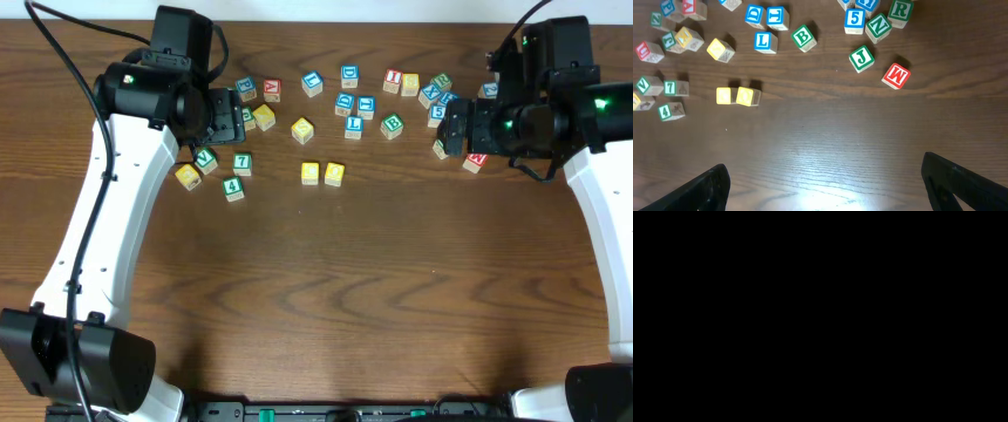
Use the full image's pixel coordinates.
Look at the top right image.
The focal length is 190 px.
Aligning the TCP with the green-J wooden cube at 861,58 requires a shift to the right.
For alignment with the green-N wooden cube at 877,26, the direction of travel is right.
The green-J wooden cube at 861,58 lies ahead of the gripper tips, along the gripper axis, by 23 centimetres.
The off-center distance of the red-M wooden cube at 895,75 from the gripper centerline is 11 centimetres right.
